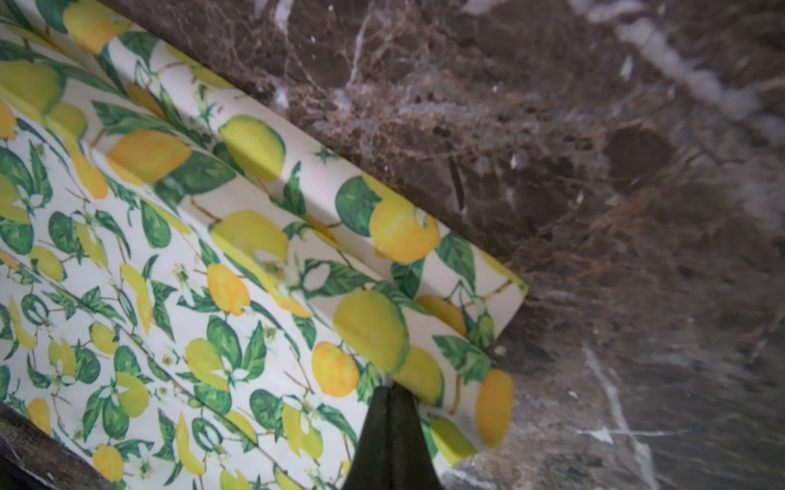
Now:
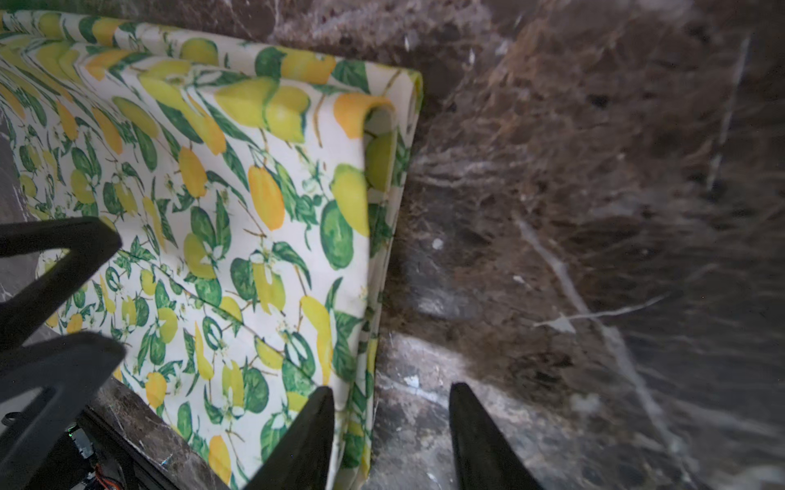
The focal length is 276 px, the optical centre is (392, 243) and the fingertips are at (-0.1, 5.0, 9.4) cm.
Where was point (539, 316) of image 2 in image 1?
[584, 426]
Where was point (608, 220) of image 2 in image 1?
[665, 366]
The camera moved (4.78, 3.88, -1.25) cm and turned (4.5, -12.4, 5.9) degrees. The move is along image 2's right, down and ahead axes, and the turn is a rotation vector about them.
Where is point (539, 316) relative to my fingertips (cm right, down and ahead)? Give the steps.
Same point in image 1: (584, 426)
Lens distortion: small
Without the rotation = (584, 426) rotated by (-4.5, 12.4, -5.9) degrees = (735, 475)
Shift in x = 735 - 539 = 196 px
Pixels from centre = 735 - 392 = 343 px
Depth = (focal length · move right - pixels from centre · move ahead) / shift = (276 · 4.78 - 343 · (-1.25)) / 196 = (1319.28 - (-428.75)) / 196 = 1748.03 / 196 = 8.9 cm
Right of the camera ≈ 4.8 cm
Down from the camera ≈ 2.2 cm
From the fingertips = (right, down, depth) - fingertips = (4.8, 2.2, 8.9) - (-0.1, 5.0, 9.4) = (4.9, -2.8, -0.5) cm
Is that point where the fingertips would close? no
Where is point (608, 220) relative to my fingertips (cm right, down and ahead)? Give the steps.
Same point in image 1: (665, 366)
Lens distortion: small
Without the rotation = (665, 366) rotated by (-4.5, 12.4, -5.9) degrees = (856, 395)
Shift in x = 856 - 608 = 248 px
Pixels from centre = 856 - 392 = 464 px
Depth = (focal length · move right - pixels from centre · move ahead) / shift = (276 · 4.78 - 464 · (-1.25)) / 248 = (1319.28 - (-580)) / 248 = 1899.28 / 248 = 7.7 cm
Right of the camera = (x - centre x) · depth / focal length = (608 - 392) · 7.7 / 276 = 6.0 cm
Down from the camera = (y - centre y) · depth / focal length = (220 - 243) · 7.7 / 276 = -0.6 cm
From the fingertips = (right, down, depth) - fingertips = (6.0, -0.6, 7.7) - (-0.1, 5.0, 9.4) = (6.1, -5.6, -1.7) cm
Is that point where the fingertips would close? no
